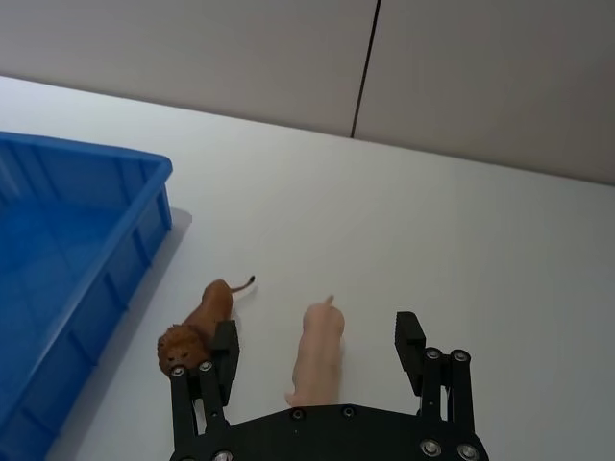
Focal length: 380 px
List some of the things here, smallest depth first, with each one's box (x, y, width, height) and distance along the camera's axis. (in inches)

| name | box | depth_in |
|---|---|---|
| brown toy lion | [158, 276, 98, 100] | 8.5 |
| pink toy pig | [285, 296, 60, 111] | 9.2 |
| blue plastic bin | [0, 133, 172, 328] | 14.1 |

